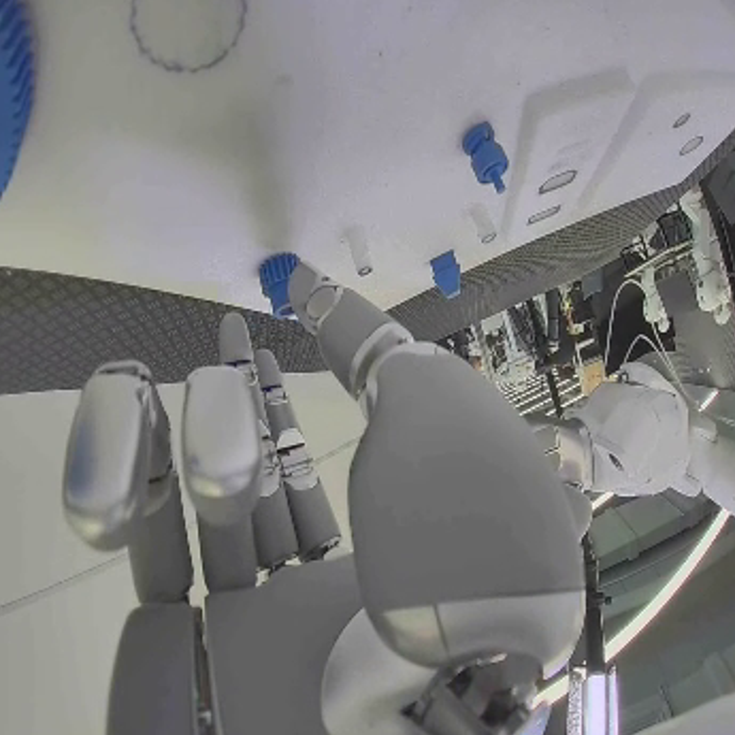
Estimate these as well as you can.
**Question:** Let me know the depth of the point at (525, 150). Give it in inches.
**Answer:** 4.2 in

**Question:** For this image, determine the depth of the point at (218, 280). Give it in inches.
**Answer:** 5.0 in

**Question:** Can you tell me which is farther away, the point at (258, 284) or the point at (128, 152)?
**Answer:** the point at (258, 284)

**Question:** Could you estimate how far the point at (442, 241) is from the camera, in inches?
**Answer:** 7.3 in

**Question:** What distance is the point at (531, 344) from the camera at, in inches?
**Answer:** 28.2 in

